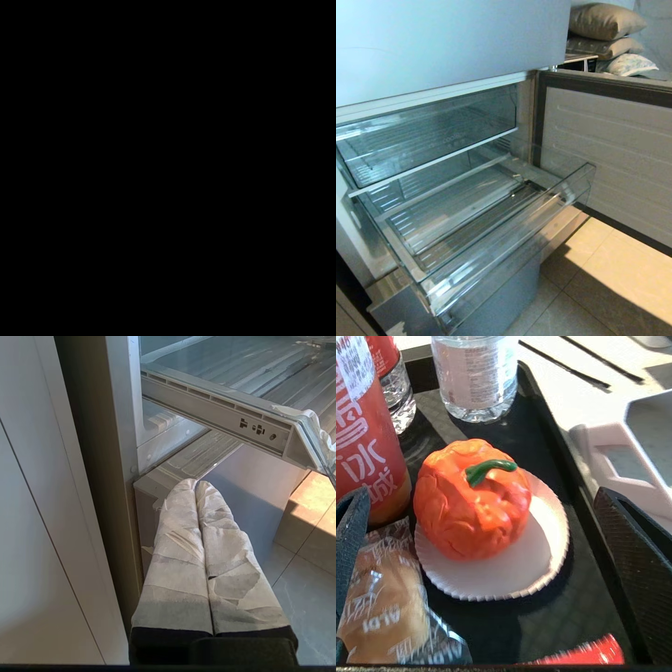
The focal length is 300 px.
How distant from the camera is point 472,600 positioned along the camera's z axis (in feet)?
0.614

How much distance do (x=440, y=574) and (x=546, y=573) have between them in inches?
2.58

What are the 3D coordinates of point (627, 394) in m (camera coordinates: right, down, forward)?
(0.110, -0.099, 0.294)

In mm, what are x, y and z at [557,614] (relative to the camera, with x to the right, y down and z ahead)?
(31, 65, 187)

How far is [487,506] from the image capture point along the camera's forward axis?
0.167m

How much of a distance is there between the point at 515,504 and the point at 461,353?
0.121 meters

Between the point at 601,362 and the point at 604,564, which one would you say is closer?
the point at 604,564

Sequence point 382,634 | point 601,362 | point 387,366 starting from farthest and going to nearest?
point 601,362
point 387,366
point 382,634

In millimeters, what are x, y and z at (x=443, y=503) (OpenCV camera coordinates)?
(-34, -1, 168)

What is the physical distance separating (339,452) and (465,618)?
0.118 metres

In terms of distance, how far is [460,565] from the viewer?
0.193m

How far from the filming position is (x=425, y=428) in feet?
0.867

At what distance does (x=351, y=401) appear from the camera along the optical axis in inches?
5.30

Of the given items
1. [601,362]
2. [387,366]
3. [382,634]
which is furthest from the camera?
[601,362]

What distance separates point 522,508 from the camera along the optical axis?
176mm

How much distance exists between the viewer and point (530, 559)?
0.652 ft

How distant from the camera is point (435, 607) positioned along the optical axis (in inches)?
7.17

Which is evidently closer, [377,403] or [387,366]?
[377,403]

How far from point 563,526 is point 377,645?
13.2 centimetres

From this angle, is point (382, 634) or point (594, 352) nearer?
point (382, 634)

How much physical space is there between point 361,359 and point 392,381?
104 millimetres

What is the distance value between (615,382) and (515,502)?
19.6 centimetres

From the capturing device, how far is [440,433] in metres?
0.262
